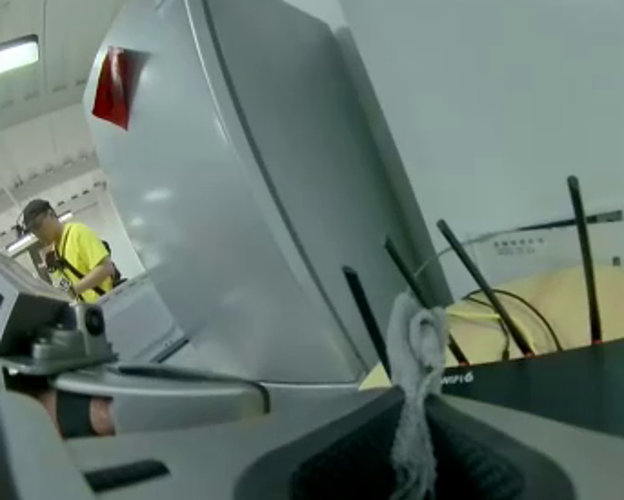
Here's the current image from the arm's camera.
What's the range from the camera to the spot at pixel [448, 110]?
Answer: Approximately 44.1 centimetres
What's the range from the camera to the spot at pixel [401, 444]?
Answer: Approximately 9.3 centimetres
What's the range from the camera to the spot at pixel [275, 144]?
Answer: Approximately 46.0 centimetres
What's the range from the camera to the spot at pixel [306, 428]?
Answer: Approximately 7.5 centimetres
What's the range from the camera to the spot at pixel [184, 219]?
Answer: Approximately 52.6 centimetres
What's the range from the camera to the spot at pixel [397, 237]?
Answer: Approximately 78.0 centimetres
